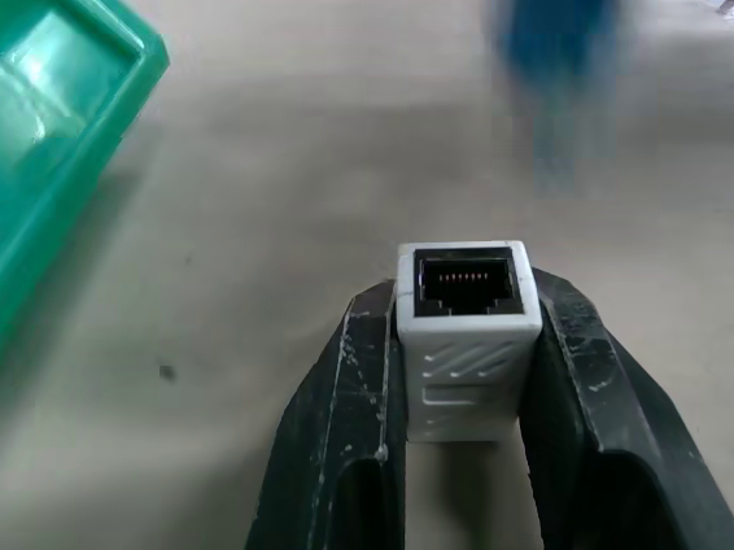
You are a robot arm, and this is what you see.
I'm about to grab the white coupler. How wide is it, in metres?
0.020 m.
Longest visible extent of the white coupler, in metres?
0.034 m.
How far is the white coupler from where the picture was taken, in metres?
0.074 m.
